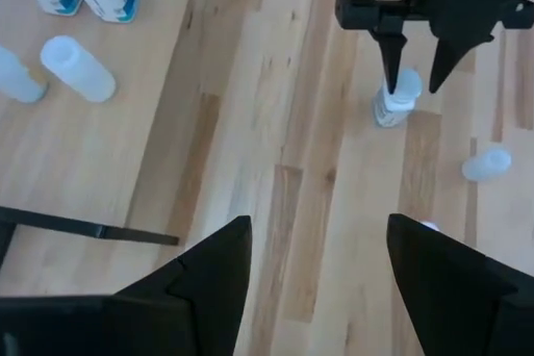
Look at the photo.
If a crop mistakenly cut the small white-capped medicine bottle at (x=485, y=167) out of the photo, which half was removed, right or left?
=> right
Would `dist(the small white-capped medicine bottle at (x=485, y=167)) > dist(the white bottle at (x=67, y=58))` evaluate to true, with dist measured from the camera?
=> yes
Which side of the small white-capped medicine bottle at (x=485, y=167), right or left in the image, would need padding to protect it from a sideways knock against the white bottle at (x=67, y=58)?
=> left
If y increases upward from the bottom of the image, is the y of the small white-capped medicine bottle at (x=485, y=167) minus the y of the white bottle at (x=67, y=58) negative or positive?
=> negative
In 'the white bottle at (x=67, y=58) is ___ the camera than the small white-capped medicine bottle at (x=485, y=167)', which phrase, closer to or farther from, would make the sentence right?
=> closer to
